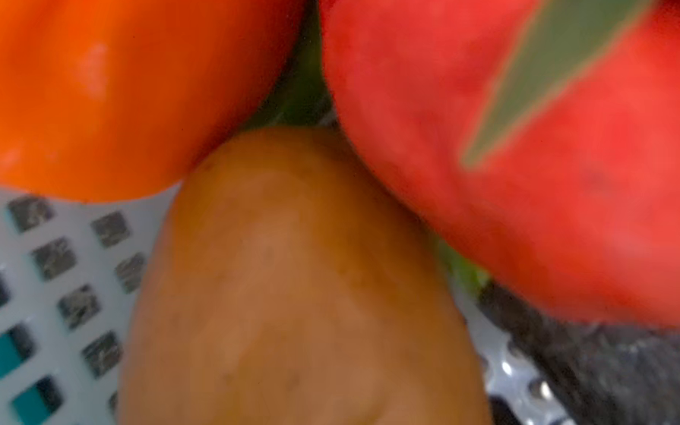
What depth would a depth sensor at the camera report for the point at (x=86, y=95)? Use a full sentence.

In this image, the depth of the point at (x=86, y=95) is roughly 6 cm.

Give me the depth of the point at (x=149, y=30). Use a full sentence.

Relative to the camera, the point at (x=149, y=30) sits at a depth of 6 cm.

Is the point at (x=178, y=400) nearer than 4 cm to the camera or not? Yes or no?

no

How far does the camera sit from the point at (x=480, y=417)? Use a full sentence.

The point at (x=480, y=417) appears at a camera distance of 7 cm.

How far off is the point at (x=86, y=95) from the point at (x=239, y=416)? Use a full sentence.

distance from the point at (x=239, y=416) to the point at (x=86, y=95) is roughly 4 cm

Under 8 cm from the camera, the point at (x=239, y=416)? Yes or no?

yes

Give me the direct distance from the point at (x=178, y=400) to the point at (x=480, y=417). Reply in plain English.

Straight-line distance, the point at (x=178, y=400) to the point at (x=480, y=417): 4 cm.

